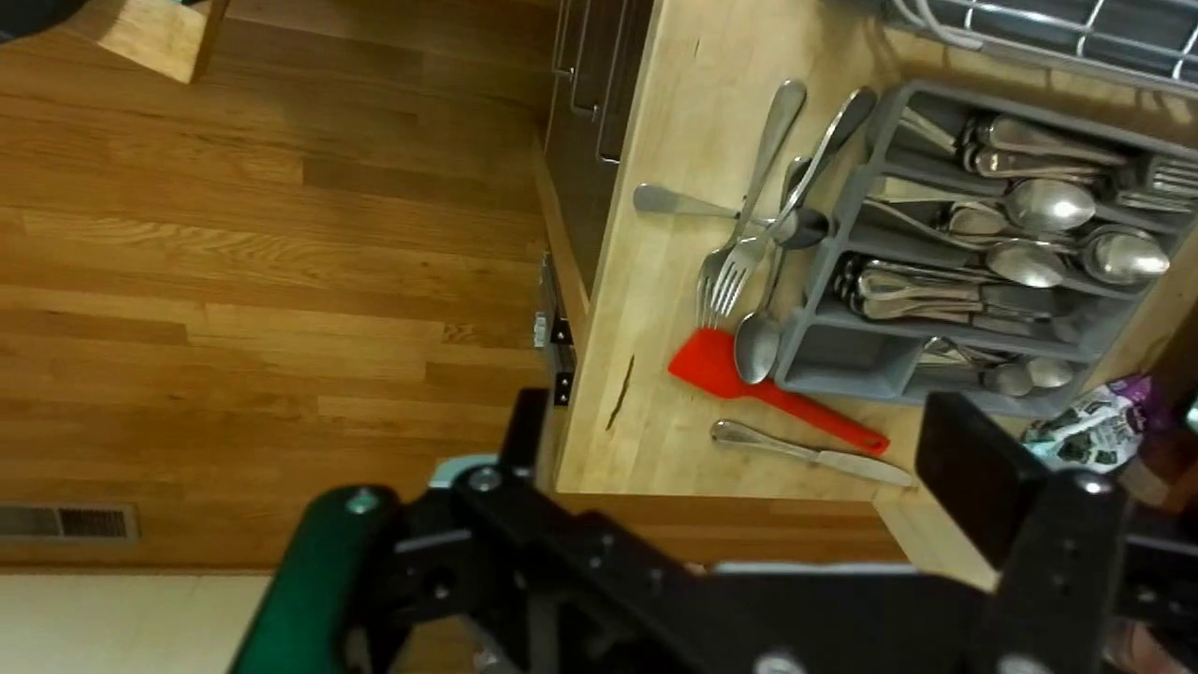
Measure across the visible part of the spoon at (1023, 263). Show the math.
Physical size ≈ 6.2 cm
Edges: (988, 251), (1064, 277)
Apparent size = √((1064 − 988)² + (277 − 251)²) = 80 px
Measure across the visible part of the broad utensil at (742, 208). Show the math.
Physical size ≈ 20.0 cm
Edges: (700, 326), (790, 80)
Apparent size = √((790 − 700)² + (326 − 80)²) = 262 px
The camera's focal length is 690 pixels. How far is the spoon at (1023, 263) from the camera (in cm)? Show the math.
Distance from the camera = focal length × physical size / apparent size = 690 × 6.2 / 80 = 53.5 cm
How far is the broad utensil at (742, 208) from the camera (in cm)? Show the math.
Distance from the camera = focal length × physical size / apparent size = 690 × 20.0 / 262 = 52.7 cm
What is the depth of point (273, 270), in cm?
143.9
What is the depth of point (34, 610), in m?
1.699
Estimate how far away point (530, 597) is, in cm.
9.7
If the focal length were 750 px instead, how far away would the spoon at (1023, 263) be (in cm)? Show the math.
Distance from the camera = focal length × physical size / apparent size = 750 × 6.2 / 80 = 58.1 cm
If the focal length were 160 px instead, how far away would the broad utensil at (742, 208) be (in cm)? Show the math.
Distance from the camera = focal length × physical size / apparent size = 160 × 20.0 / 262 = 12.2 cm
